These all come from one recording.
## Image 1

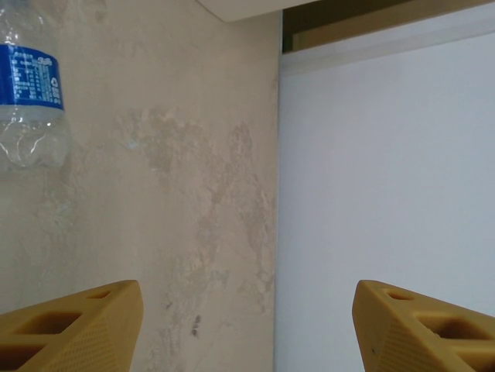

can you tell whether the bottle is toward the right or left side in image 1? left
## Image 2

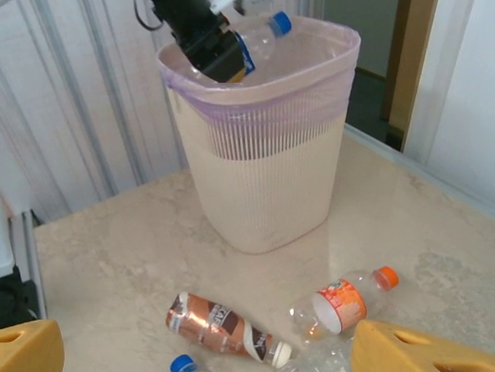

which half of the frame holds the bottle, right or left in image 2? right
